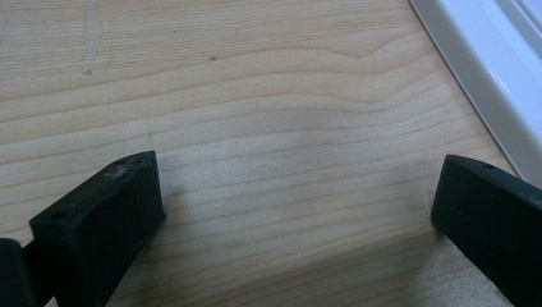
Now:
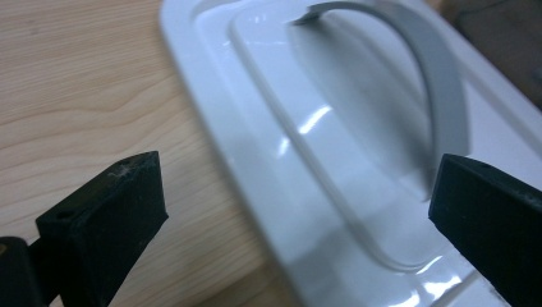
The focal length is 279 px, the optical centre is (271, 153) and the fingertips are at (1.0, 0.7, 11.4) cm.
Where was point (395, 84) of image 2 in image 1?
out of view
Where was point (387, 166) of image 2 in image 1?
out of view
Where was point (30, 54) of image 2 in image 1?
out of view
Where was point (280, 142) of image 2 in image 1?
out of view
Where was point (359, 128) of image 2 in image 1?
out of view
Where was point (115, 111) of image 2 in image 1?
[363, 59]
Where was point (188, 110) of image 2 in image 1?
[445, 71]
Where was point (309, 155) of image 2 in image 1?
out of view
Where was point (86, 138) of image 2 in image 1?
[334, 81]
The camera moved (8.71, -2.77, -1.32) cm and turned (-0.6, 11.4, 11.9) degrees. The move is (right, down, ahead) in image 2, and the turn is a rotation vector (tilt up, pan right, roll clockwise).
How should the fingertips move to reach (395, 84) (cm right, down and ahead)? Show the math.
Match in image 1: out of view, so can't triangulate
Depth by eye ≈ 17.0 cm
Right of the camera = (x − centre x) × depth / focal length = (395 − 271) × 17.0 / 279 = 7.6 cm
Down from the camera = (y − centre y) × depth / focal length = (84 − 153) × 17.0 / 279 = -4.2 cm
From the fingertips = (right, down, depth) − fingertips = (7.6, -4.2, 17.0) − (1.0, 0.7, 11.4) = (6.6, -4.9, 5.6) cm
Between the fingers? no
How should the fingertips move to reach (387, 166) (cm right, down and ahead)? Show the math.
Match in image 1: out of view, so can't triangulate
Depth by eye ≈ 14.6 cm
Right of the camera = (x − centre x) × depth / focal length = (387 − 271) × 14.6 / 279 = 6.1 cm
Down from the camera = (y − centre y) × depth / focal length = (166 − 153) × 14.6 / 279 = 0.7 cm
From the fingertips = (right, down, depth) − fingertips = (6.1, 0.7, 14.6) − (1.0, 0.7, 11.4) = (5.1, 0.0, 3.2) cm
Between the fingers? no
